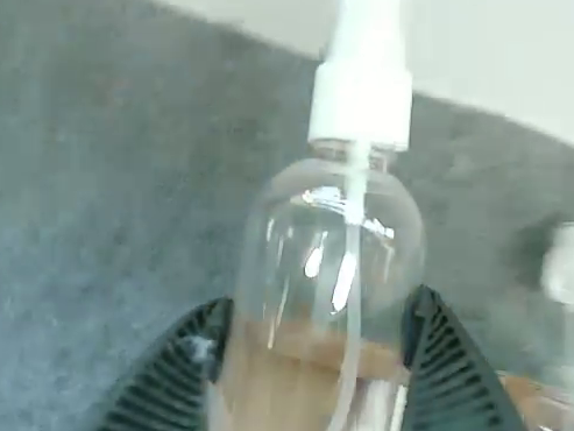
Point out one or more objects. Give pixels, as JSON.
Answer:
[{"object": "gripped bottle", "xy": [331, 233]}]

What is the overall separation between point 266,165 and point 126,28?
0.13 m

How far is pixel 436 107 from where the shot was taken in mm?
300

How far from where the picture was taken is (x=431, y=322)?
10.8 centimetres

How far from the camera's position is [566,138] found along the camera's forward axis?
0.28 metres

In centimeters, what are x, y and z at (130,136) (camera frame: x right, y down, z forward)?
(-8.5, -4.3, 29.7)

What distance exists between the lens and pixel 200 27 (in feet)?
1.10

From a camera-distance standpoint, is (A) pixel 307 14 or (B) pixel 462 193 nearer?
(B) pixel 462 193

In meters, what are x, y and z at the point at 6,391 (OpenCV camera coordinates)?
(-0.119, 0.075, 0.237)

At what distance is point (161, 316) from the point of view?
0.820ft

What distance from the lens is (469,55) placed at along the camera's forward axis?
0.27 m

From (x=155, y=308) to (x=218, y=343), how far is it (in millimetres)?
154

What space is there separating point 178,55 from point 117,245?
4.97 inches

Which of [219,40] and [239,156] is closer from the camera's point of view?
[239,156]

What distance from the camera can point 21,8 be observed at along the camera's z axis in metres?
0.34

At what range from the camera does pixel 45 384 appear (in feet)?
0.78

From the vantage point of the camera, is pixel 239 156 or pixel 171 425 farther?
pixel 239 156

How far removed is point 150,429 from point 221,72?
0.26 metres
